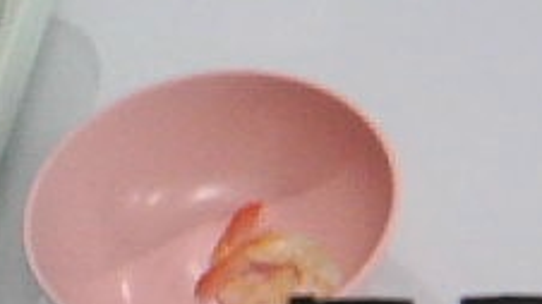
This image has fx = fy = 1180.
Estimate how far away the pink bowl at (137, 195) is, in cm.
42.4
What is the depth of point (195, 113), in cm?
47.4
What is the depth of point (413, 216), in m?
0.493
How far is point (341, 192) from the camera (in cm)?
46.4
